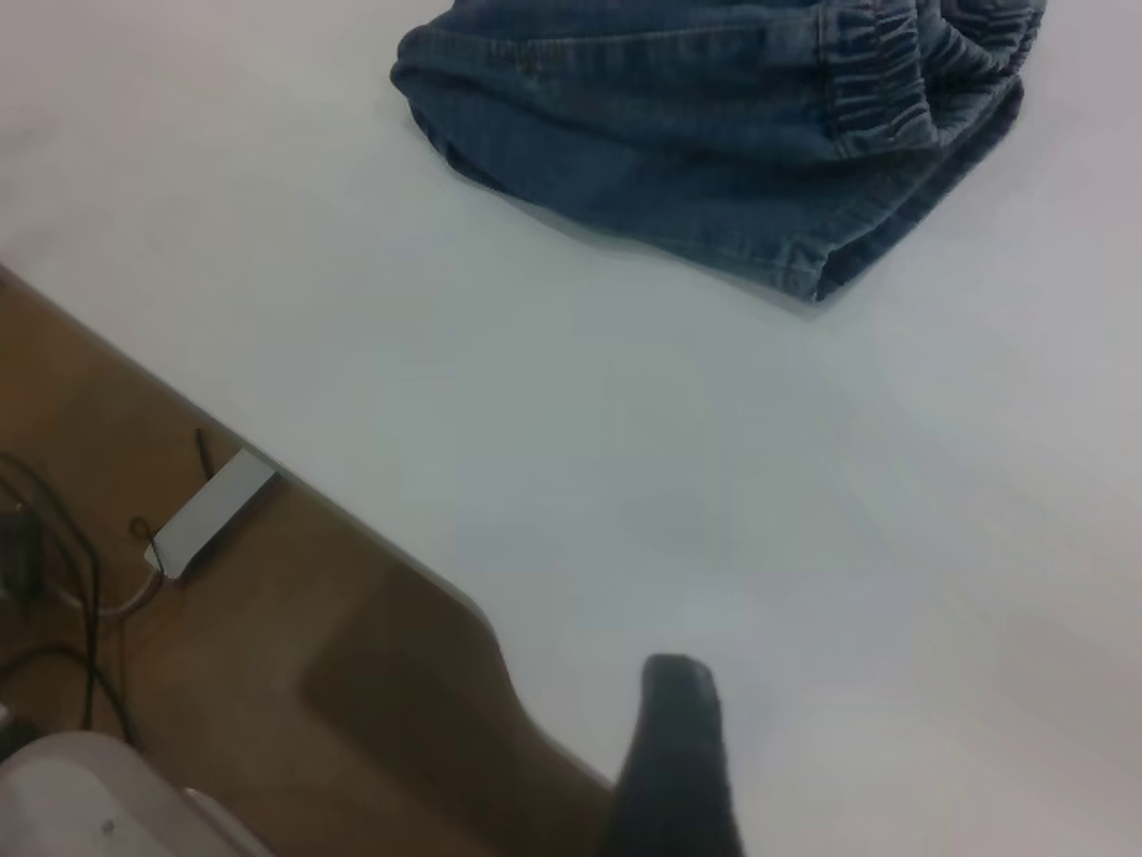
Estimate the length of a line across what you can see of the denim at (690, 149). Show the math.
Actual size ≈ 27.4 cm
Endpoints: (439, 149), (987, 149)
Size in pixels = 987 - 439 = 548 px
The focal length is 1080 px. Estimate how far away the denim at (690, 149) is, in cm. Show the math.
Depth = focal length * actual size / size in pixels = 1080 * 27.4 / 548 = 54.0 cm
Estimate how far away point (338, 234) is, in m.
0.548
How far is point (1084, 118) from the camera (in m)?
0.549
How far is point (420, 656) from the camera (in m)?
1.335
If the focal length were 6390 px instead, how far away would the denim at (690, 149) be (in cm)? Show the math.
Depth = focal length * actual size / size in pixels = 6390 * 27.4 / 548 = 319.5 cm
